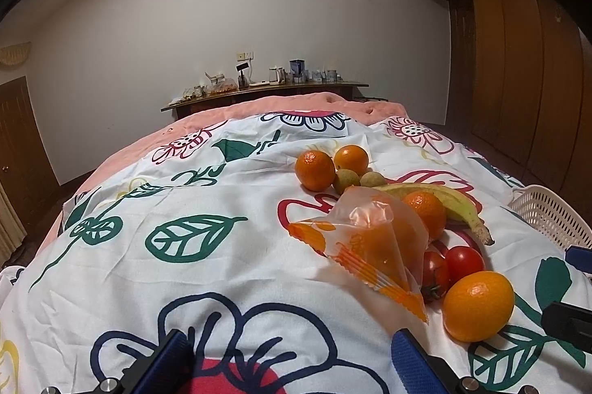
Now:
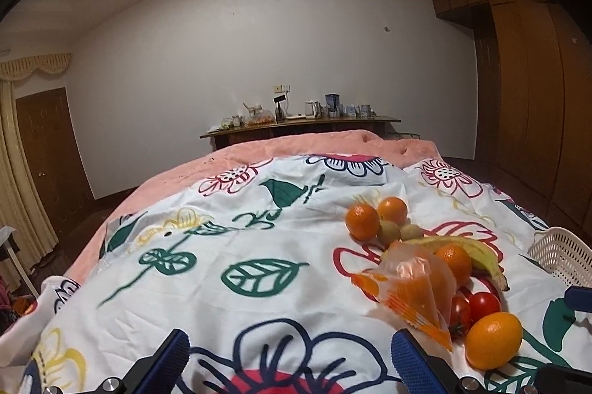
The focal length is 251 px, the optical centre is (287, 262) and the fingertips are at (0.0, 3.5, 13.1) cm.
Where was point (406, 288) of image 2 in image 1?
[362, 239]
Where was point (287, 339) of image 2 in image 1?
[215, 318]
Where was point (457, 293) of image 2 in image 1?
[430, 248]
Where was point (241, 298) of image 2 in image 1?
[164, 266]
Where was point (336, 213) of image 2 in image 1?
[287, 163]
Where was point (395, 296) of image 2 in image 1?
[347, 250]
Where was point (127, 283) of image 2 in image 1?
[55, 260]
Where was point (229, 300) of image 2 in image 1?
[151, 269]
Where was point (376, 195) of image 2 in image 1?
[334, 146]
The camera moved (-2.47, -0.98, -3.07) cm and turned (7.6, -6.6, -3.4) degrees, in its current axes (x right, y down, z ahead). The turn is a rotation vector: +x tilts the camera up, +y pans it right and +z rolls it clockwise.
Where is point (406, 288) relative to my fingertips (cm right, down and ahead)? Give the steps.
Same point in image 1: (362, 239)
Lens distortion: too large to triangulate
Depth: about 14.2 cm
Right of the camera: about 7.3 cm
Down from the camera: about 1.7 cm
Offset = (right, down, depth) - fingertips = (7.3, 1.7, 14.2) - (0.0, 3.5, 13.1) = (7.3, -1.8, 1.1) cm
Between the fingers? no
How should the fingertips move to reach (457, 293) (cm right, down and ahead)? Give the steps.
Same point in image 1: (430, 248)
Lens distortion: too large to triangulate
Depth: about 18.0 cm
Right of the camera: about 14.7 cm
Down from the camera: about 2.8 cm
Offset = (right, down, depth) - fingertips = (14.7, 2.8, 18.0) - (0.0, 3.5, 13.1) = (14.7, -0.7, 4.9) cm
Between the fingers? no
